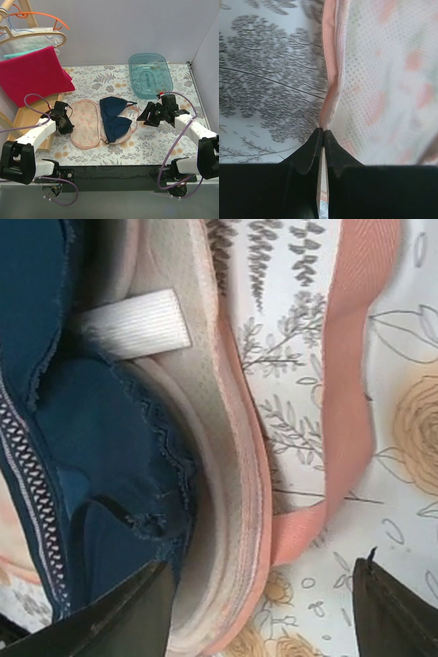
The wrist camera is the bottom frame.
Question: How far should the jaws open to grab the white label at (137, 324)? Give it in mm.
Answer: 23mm wide.

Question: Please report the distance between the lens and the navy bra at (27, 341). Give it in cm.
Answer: The navy bra at (27, 341) sits about 23.1cm away.

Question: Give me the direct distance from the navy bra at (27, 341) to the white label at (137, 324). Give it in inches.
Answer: I'd say 2.0in.

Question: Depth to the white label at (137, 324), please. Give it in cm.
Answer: The camera is 21.9cm from the white label at (137, 324).

